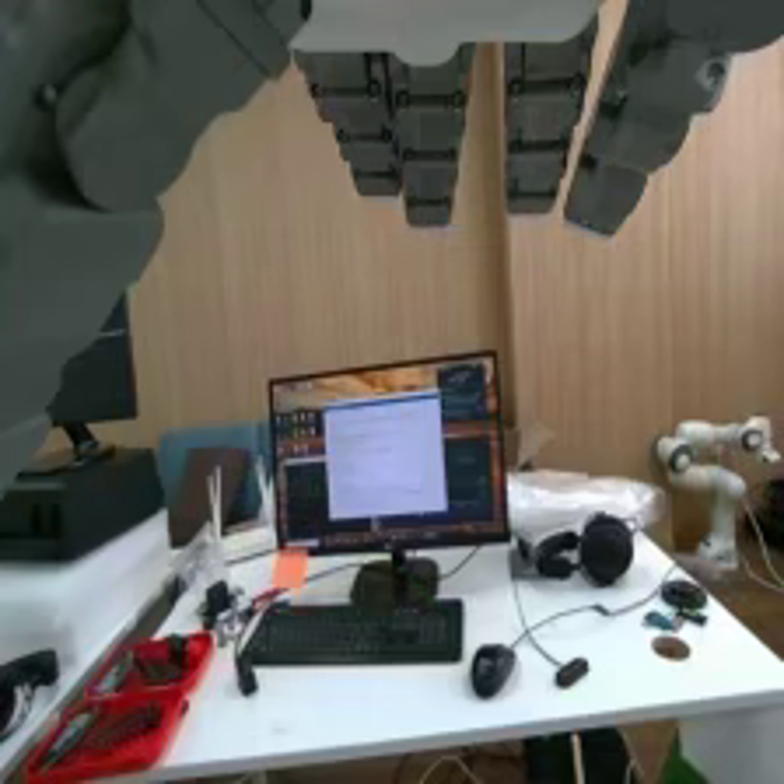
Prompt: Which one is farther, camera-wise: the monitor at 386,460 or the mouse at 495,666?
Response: the monitor

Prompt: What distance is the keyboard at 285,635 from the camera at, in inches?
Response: roughly 38.4 in

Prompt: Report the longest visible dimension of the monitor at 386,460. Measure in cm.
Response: roughly 52.0 cm

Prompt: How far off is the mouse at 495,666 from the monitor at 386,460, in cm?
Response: roughly 41.3 cm

